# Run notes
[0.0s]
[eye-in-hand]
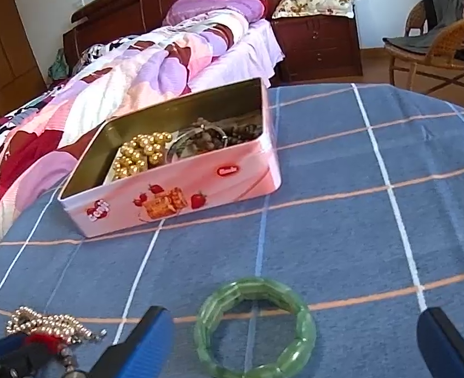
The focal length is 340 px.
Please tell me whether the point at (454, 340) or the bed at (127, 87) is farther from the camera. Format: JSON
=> {"estimate": "bed at (127, 87)"}
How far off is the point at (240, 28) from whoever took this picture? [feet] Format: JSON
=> {"estimate_ft": 5.5}
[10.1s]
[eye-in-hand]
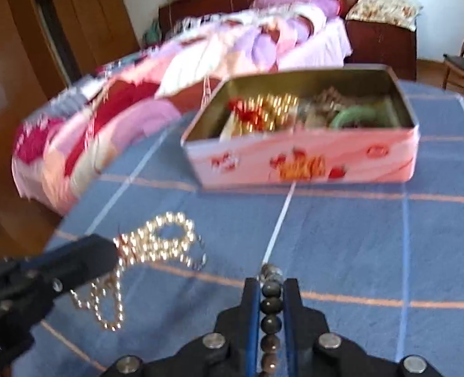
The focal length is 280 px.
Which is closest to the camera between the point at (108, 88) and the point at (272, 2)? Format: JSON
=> {"estimate": "point at (108, 88)"}
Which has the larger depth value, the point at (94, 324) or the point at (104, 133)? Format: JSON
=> {"estimate": "point at (104, 133)"}
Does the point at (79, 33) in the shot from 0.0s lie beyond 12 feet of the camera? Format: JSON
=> {"estimate": false}
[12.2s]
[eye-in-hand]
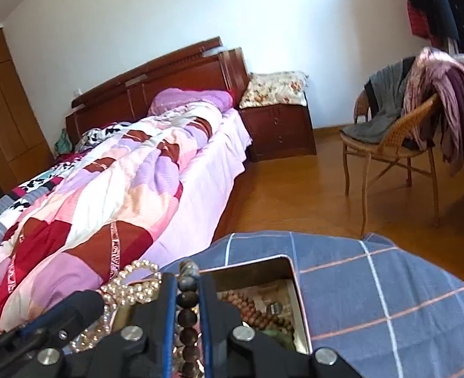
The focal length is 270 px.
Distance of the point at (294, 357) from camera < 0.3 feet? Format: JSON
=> {"estimate": true}
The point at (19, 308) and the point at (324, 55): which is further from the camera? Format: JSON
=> {"estimate": "point at (324, 55)"}
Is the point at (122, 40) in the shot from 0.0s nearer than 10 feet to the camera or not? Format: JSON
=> {"estimate": true}
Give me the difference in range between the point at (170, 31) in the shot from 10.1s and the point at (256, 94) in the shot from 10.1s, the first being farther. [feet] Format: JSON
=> {"estimate_ft": 6.7}
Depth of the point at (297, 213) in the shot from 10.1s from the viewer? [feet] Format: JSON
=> {"estimate_ft": 0.7}
